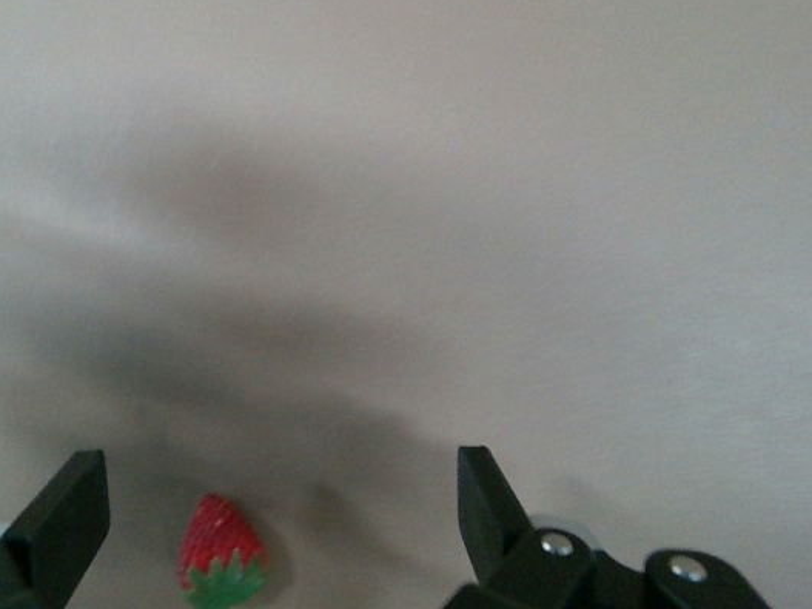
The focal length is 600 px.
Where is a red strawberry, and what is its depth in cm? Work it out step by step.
Position in the image: (224, 558)
Edge pixels: (181, 551), (264, 551)
Size in the image = 264 - 181 = 83 px
Actual size ≈ 3.0 cm
Depth = focal length × actual size / size in the image = 600 × 3.0 / 83 = 21.7 cm
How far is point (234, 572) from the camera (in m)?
0.206
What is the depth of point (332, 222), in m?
0.232
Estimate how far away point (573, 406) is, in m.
0.196
